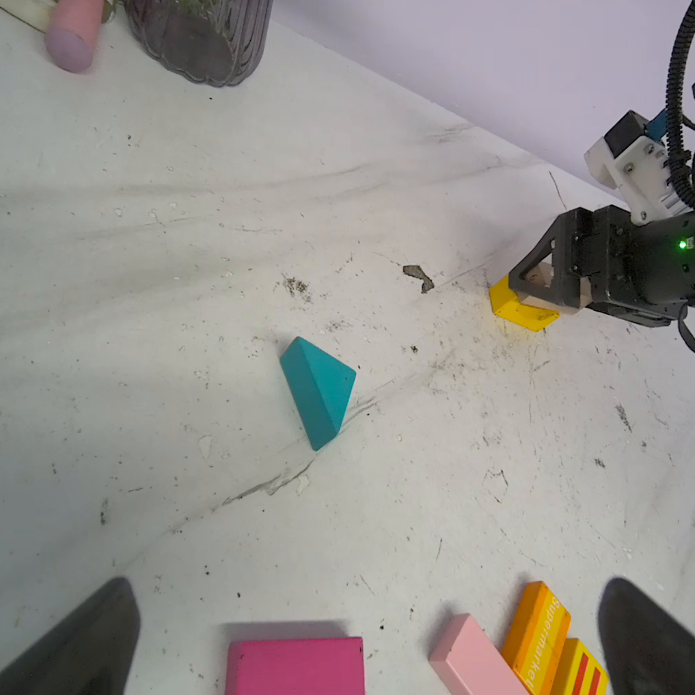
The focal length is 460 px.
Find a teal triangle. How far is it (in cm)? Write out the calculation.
Location: (318, 376)
Edges: (307, 341), (340, 428)
Apparent size = √((340 - 307)² + (428 - 341)²) = 93 px
Real size ≈ 5.0 cm
Depth = focal length × real size / apparent size = 460 × 5.0 / 93 = 24.7 cm
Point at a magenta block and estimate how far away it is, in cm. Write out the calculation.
Location: (291, 681)
Edges: (226, 687), (364, 682)
Apparent size = √((364 - 226)² + (687 - 682)²) = 138 px
Real size ≈ 6.1 cm
Depth = focal length × real size / apparent size = 460 × 6.1 / 138 = 20.3 cm
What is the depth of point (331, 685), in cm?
20.4
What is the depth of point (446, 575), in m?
0.276
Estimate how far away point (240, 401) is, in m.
0.260
